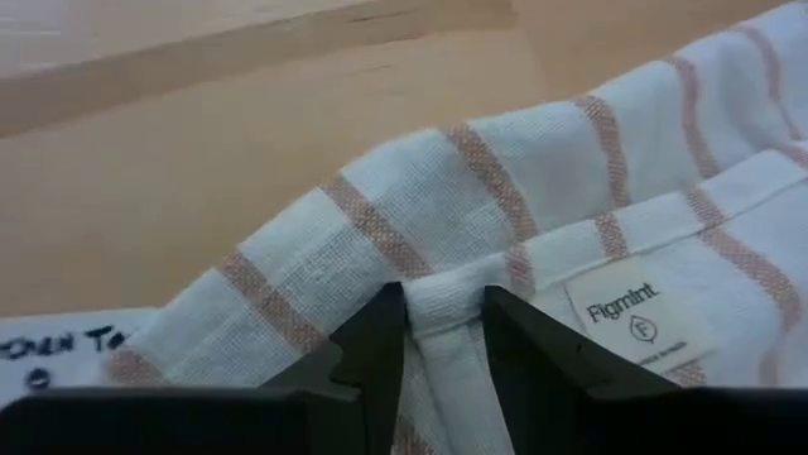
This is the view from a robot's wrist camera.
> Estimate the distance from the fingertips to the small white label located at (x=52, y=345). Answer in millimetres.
The Euclidean distance from the gripper fingertips to the small white label located at (x=52, y=345) is 97 mm.
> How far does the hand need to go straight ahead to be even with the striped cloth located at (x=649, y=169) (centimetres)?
The forward distance from the fingertips along the gripper's pointing direction to the striped cloth located at (x=649, y=169) is 2.1 cm.
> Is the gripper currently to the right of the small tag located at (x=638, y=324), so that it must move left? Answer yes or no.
no
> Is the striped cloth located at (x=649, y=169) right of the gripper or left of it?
Relative to the end effector, the striped cloth located at (x=649, y=169) falls on the right.
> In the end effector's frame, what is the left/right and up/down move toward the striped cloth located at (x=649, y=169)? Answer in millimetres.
The in-plane displacement from the gripper axis to the striped cloth located at (x=649, y=169) amounts to 60 mm right and 32 mm up.
